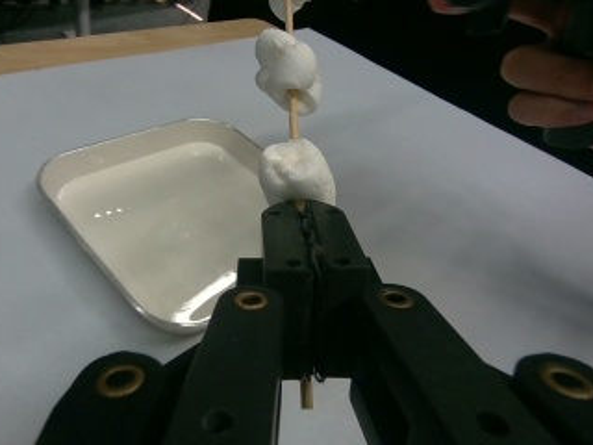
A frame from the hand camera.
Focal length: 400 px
point x=73, y=366 observed depth (m):
0.170
depth to point x=288, y=314 (m):
0.079
point x=73, y=366 to point x=497, y=139 straight line (m):
0.490
camera-to-point x=497, y=139 distance (m):
0.490
measured distance point x=288, y=314 to point x=47, y=317 (m):
0.158
point x=353, y=286/point x=575, y=230 closer to camera:
point x=353, y=286
extra camera distance point x=460, y=177 compared to point x=47, y=317 (m):
0.217
